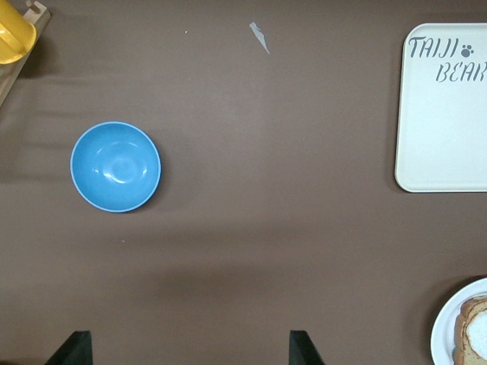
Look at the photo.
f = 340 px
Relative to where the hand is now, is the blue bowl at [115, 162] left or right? left
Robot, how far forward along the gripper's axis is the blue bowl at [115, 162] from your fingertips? 38.7 centimetres
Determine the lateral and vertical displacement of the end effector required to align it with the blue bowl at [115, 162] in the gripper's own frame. 14.8 centimetres to the left, 10.8 centimetres up
